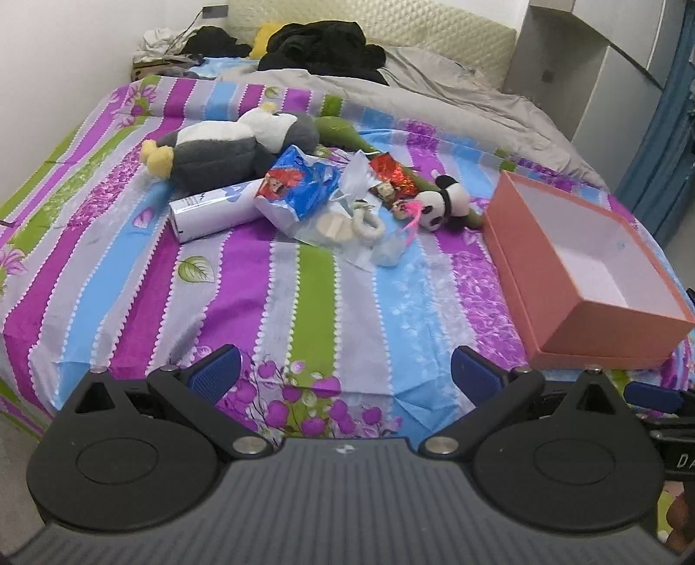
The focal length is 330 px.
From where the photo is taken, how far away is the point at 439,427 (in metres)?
0.302

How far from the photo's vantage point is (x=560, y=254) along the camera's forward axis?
0.554 metres

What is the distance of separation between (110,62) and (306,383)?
176.9cm

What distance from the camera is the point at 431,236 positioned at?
1.707 feet

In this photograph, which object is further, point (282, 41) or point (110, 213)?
point (282, 41)

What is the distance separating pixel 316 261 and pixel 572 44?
95.87 inches

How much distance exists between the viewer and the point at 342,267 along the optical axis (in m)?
0.419

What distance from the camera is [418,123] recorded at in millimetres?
751

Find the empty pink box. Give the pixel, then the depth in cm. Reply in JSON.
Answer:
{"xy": [578, 304], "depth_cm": 27.5}

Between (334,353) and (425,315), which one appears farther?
(425,315)

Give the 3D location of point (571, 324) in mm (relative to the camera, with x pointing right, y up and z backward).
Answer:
(247, -57, -294)

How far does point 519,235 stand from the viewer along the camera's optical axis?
0.416m

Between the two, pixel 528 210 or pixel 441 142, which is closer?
pixel 528 210

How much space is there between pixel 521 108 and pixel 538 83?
110.2 centimetres

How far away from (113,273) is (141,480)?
1.312 feet

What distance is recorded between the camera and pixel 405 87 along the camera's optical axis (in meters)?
1.011

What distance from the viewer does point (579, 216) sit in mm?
523

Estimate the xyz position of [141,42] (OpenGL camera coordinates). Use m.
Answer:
(-1.157, 1.298, -1.196)
